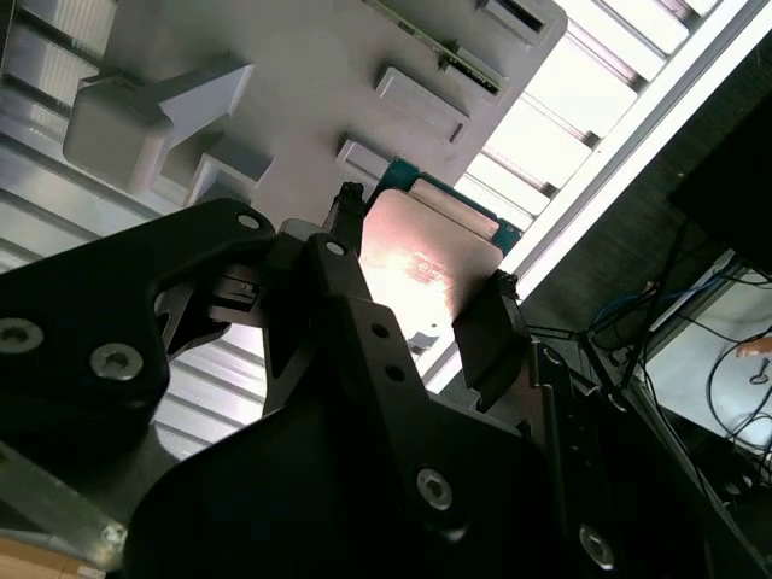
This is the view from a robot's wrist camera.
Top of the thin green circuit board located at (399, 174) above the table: 17.8 cm.
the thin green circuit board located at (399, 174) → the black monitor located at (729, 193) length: 121.2 cm.
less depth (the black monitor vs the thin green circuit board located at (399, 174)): The thin green circuit board.
